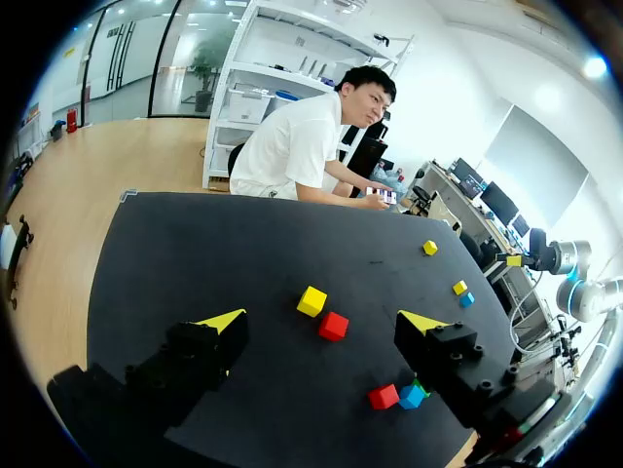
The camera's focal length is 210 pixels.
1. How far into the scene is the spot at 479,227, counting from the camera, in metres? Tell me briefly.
The camera is separated from the spot at 479,227 by 2.419 m.
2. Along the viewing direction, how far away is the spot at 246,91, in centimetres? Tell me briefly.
The spot at 246,91 is at a depth of 98.3 cm.
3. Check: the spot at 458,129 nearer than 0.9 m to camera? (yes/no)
No.
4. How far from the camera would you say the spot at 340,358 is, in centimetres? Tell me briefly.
Along the camera's viewing axis, the spot at 340,358 is 26.5 cm out.
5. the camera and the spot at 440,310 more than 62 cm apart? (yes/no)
No.
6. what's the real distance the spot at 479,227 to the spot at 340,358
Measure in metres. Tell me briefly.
From the spot at 479,227 to the spot at 340,358 it is 3.214 m.
